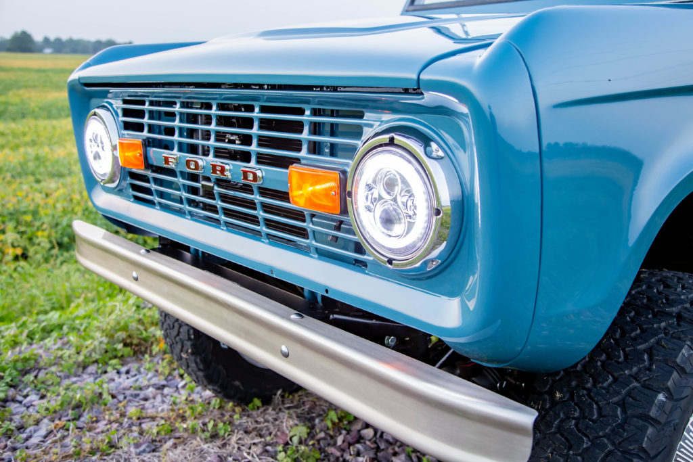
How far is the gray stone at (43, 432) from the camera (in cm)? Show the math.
Edge pixels: (32, 437), (51, 426)
Physical size ≈ 9.1 cm
Size in the image = √((51 - 32)² + (437 - 426)²) = 22 px
Focal length ≈ 550 px
Depth = focal length × physical size / size in the image = 550 × 9.1 / 22 = 227.5 cm
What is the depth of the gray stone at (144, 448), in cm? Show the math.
Edge pixels: (132, 450), (154, 445)
Physical size ≈ 9.2 cm
Size in the image = √((154 - 132)² + (450 - 445)²) = 23 px
Depth = focal length × physical size / size in the image = 550 × 9.2 / 23 = 220.0 cm
